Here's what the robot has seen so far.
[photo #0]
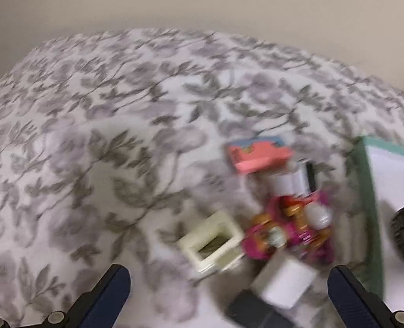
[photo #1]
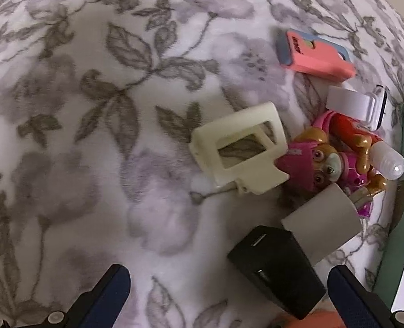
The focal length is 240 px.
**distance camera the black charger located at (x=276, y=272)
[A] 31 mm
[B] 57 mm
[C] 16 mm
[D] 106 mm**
[D]

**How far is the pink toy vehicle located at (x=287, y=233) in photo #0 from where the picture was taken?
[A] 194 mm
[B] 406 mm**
[A]

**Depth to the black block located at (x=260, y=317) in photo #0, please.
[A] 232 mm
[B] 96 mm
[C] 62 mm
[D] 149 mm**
[D]

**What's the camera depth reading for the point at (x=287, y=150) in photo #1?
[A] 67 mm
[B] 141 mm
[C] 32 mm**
[B]

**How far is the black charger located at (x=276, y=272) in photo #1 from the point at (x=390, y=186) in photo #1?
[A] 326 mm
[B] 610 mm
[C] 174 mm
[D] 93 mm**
[C]

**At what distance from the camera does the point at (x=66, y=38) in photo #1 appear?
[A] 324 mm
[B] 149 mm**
[B]

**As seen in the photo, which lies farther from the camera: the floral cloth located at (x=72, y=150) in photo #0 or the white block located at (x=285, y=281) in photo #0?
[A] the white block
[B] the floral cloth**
[B]

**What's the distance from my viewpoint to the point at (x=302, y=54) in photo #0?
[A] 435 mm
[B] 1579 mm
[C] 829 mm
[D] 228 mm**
[A]

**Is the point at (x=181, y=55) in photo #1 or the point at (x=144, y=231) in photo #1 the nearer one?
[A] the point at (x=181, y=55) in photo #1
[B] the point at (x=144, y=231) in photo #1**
[B]

